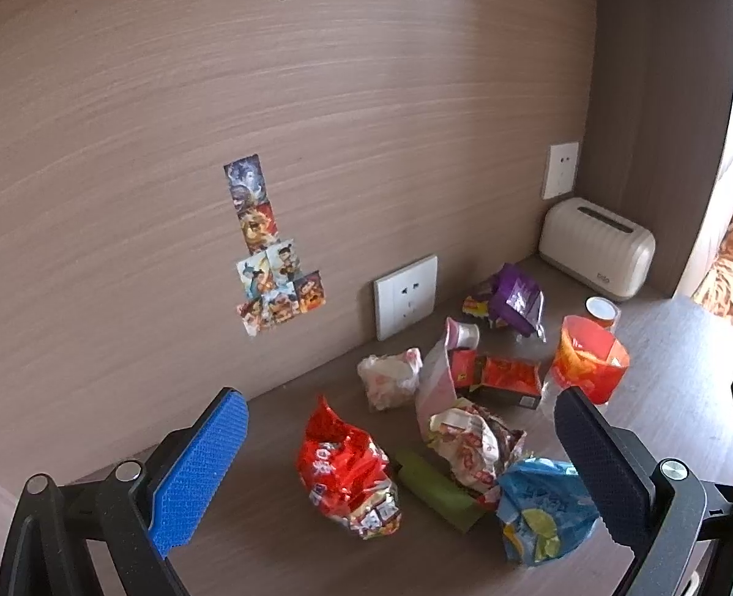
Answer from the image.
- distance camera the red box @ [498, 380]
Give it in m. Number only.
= 0.340
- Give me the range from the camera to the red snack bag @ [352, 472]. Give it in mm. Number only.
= 269
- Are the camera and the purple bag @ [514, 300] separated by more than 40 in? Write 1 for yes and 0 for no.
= 0
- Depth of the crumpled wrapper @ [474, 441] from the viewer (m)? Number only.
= 0.270
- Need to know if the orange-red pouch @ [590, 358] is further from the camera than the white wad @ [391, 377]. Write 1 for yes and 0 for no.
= 0
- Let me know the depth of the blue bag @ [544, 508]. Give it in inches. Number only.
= 8.4
